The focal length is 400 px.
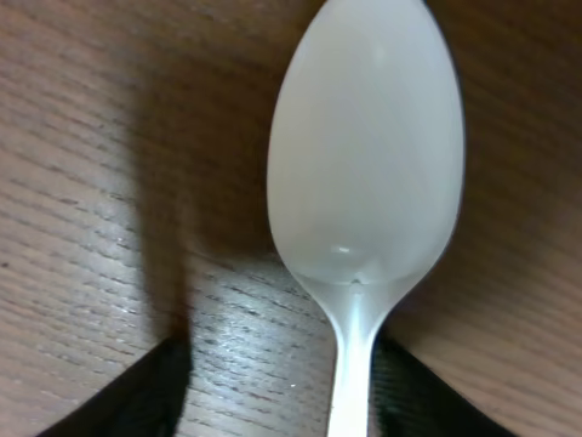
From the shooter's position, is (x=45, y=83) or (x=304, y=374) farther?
(x=304, y=374)

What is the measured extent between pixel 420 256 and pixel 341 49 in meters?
0.04

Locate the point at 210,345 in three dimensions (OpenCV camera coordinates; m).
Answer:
(-0.020, 0.031, 0.094)

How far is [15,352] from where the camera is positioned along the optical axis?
0.09 metres

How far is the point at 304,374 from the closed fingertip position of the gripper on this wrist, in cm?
1.1

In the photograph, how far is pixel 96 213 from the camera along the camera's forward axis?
0.08 meters

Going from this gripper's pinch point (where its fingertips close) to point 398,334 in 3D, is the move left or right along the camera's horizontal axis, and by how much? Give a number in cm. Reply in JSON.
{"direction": "right", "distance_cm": 3.1}

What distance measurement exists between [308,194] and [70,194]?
0.05 m

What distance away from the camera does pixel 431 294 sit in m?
0.09

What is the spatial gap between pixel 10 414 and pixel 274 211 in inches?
3.61

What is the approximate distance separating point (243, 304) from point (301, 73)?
51 millimetres

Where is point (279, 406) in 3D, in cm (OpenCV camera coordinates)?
(-0.3, 4.9, 10.3)

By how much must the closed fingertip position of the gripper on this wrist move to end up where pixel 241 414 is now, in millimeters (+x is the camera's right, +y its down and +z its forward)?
(-8, 18, 9)

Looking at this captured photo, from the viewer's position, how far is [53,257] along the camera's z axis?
0.272 ft

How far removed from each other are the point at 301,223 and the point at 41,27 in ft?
0.19

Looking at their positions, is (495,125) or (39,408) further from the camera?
(39,408)

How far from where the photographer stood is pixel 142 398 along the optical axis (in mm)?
67

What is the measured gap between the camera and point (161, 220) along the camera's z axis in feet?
0.27

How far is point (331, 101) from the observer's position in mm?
68

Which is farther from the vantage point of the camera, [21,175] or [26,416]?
[26,416]

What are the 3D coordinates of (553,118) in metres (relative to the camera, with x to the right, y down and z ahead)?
(0.051, -0.019, 0.078)

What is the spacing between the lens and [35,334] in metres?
0.09

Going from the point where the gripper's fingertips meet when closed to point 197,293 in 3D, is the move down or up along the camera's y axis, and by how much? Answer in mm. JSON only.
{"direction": "up", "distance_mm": 17}

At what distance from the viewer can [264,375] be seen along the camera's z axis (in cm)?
9.9

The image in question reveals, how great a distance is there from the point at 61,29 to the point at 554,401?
0.14m
